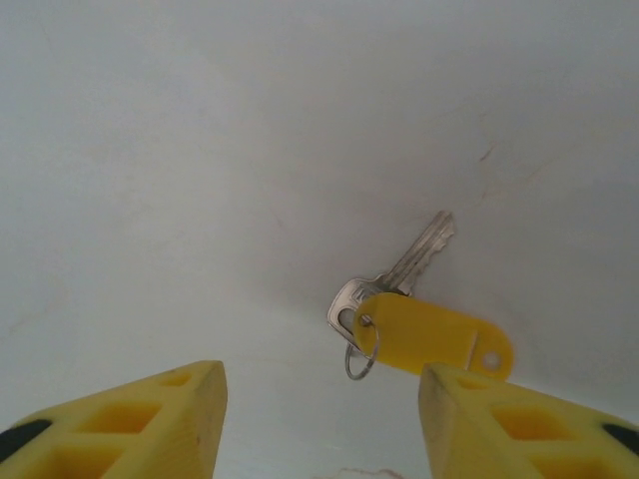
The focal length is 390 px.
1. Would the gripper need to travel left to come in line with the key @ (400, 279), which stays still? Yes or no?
no
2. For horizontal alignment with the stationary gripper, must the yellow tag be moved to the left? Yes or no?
yes
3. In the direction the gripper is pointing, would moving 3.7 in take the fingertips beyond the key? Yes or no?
yes
